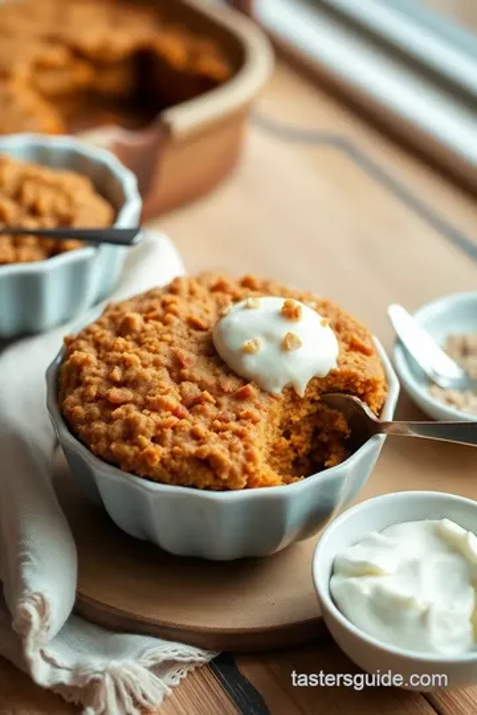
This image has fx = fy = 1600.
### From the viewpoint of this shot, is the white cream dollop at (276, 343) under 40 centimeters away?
no

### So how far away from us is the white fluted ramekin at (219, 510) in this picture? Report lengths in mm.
540 millimeters

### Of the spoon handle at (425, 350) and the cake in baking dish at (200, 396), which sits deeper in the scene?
the spoon handle

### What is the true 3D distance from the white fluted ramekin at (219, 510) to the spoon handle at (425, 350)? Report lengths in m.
0.152 meters

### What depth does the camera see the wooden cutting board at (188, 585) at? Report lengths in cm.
56.6 centimeters

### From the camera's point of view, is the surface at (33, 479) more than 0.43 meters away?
yes

